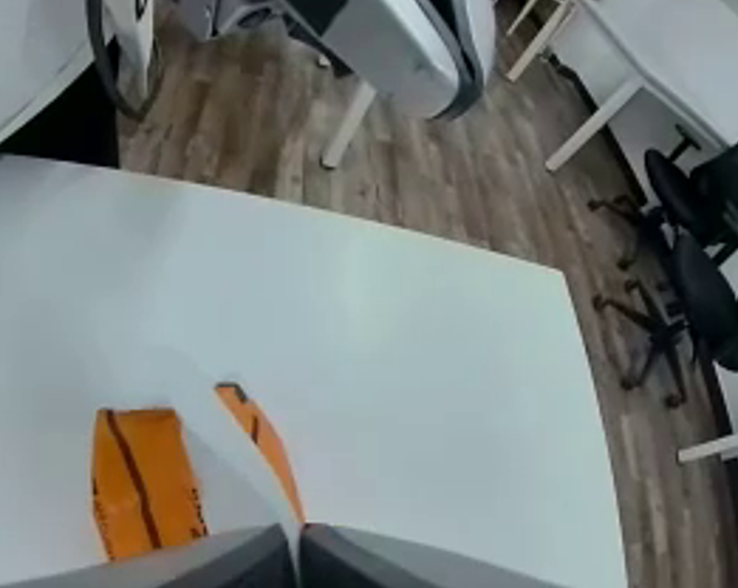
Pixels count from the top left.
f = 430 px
Work out how far point x=439, y=210 is from the camera's viewpoint.
[a] 340.4 cm
[b] 169.1 cm
Answer:
b
Between point x=238, y=60 and point x=7, y=156, which is at greater depth?
[a] point x=7, y=156
[b] point x=238, y=60
Answer:
b
Which object lies further away from the lens, point x=394, y=473 or point x=615, y=527?
[a] point x=394, y=473
[b] point x=615, y=527
Answer:
b
camera to point x=281, y=272 distance pls
[a] 17.1 cm
[b] 133.5 cm
[c] 67.3 cm
[d] 33.9 cm
Answer:
d
Let me know the depth of point x=289, y=100.
[a] 170.7 cm
[b] 88.6 cm
Answer:
a
